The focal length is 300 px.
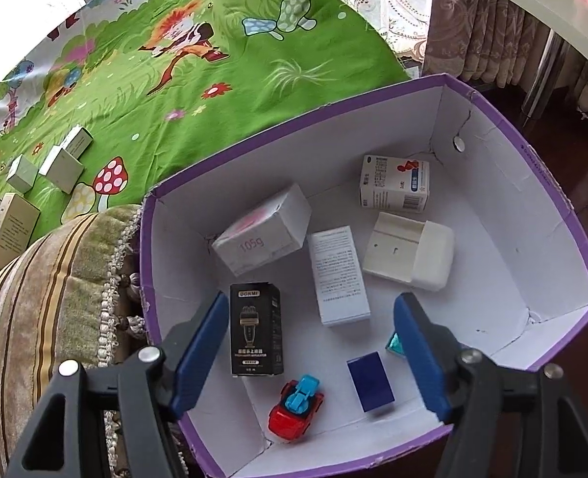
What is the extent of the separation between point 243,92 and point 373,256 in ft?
0.689

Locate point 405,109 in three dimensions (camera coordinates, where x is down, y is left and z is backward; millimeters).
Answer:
(-121, -105, -251)

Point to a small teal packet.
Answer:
[394, 342]

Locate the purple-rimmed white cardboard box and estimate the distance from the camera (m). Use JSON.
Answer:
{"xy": [552, 186], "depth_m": 0.160}

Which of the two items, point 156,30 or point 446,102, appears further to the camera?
point 156,30

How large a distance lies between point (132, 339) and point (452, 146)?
0.343 meters

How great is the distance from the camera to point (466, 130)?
0.243m

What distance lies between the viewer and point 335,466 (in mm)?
138

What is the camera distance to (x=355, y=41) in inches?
10.03

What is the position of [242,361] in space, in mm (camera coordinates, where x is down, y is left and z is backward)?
(105, 45, -241)

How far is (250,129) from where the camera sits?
0.812 ft

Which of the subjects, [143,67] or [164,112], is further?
[143,67]

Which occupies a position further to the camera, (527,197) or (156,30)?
(156,30)

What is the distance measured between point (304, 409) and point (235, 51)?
15.49 inches

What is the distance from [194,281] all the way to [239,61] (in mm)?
251

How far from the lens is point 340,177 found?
0.317 m

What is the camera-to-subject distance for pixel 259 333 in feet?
0.813

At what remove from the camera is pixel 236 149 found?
23.9 centimetres

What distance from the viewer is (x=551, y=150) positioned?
2.761 ft
